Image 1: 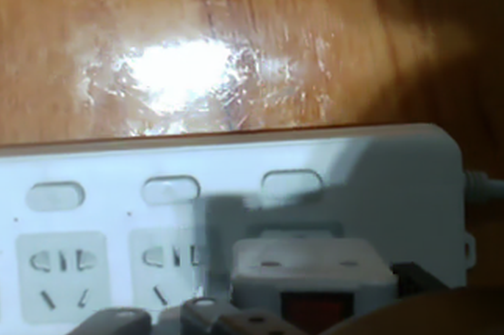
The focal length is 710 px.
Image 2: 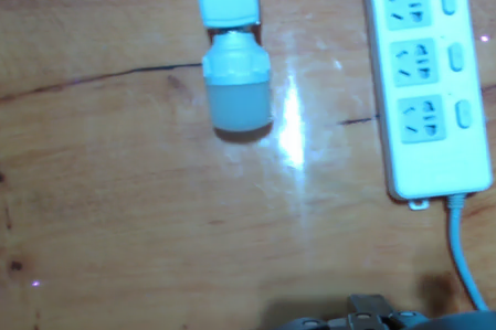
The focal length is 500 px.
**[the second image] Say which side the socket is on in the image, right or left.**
right

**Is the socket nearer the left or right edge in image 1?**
left

